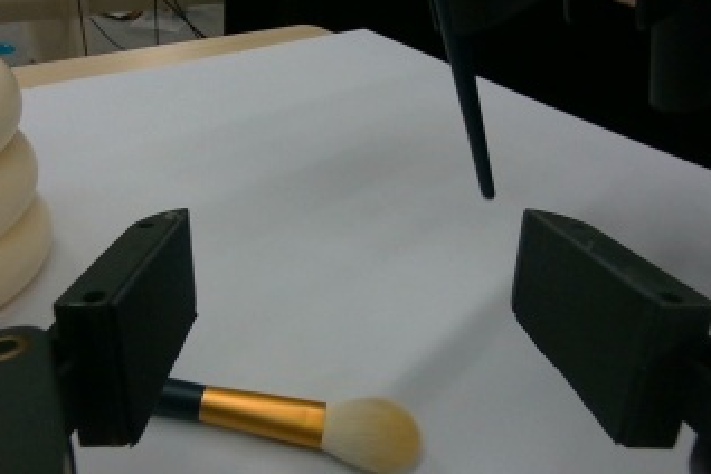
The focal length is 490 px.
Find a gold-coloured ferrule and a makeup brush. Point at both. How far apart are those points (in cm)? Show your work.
Gold-coloured ferrule: pixel (285, 419), depth ≈ 17.6 cm
Makeup brush: pixel (363, 430), depth ≈ 17.1 cm
Offset across the image ≈ 2.8 cm
Depth offset = 17.6 - 17.1 = 0.5 cm
Distance = √(offset across the image² + depth offset²) = √(2.8² + 0.5²) = 2.8 cm
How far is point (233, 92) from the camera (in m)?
0.419
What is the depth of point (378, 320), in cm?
23.4
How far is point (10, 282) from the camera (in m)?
0.202
